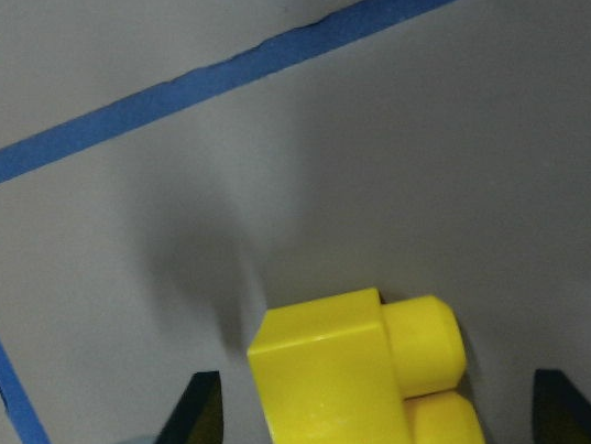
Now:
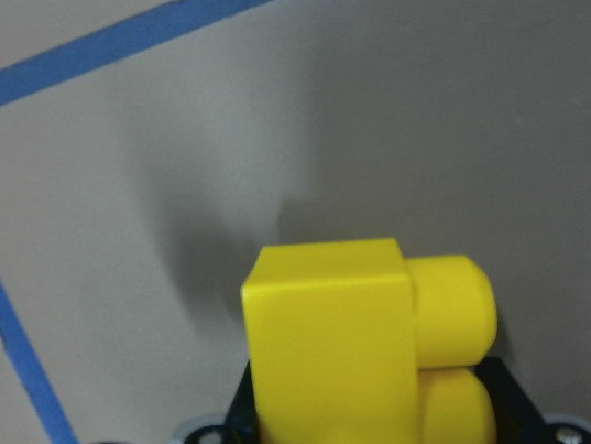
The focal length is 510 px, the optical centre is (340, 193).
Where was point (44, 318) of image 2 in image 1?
[45, 381]
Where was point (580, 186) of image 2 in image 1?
[550, 242]
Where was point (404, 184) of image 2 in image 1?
[386, 244]
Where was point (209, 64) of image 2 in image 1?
[200, 138]
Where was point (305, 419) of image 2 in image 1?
out of view
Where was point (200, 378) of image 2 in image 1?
hidden
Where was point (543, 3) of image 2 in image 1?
[506, 76]
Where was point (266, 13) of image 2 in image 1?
[252, 91]
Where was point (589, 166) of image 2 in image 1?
[558, 223]
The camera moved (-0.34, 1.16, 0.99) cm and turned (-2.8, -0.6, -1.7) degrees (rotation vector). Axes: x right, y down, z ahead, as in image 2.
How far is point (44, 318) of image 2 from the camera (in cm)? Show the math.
In image 1: (45, 381)
Lens distortion: small
Without the rotation = (45, 381) rotated by (2.8, 0.6, 1.7) degrees = (52, 344)
Disparity in y = 344 − 318 = 26 px
Pixels from centre = 344 − 193 = 151 px
Depth = (focal length × move down − pixels from centre × move ahead) / disparity = (510 × 1.16 − 151 × 0.99) / 26 = (591.6 − 149.49) / 26 = 442.11 / 26 = 17.0 cm
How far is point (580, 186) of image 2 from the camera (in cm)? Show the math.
In image 1: (550, 242)
Lens distortion: small
Without the rotation = (550, 242) rotated by (2.8, 0.6, 1.7) degrees = (554, 223)
Disparity in y = 223 − 186 = 37 px
Pixels from centre = 223 − 193 = 30 px
Depth = (focal length × move down − pixels from centre × move ahead) / disparity = (510 × 1.16 − 30 × 0.99) / 37 = (591.6 − 29.7) / 37 = 561.9 / 37 = 15.2 cm
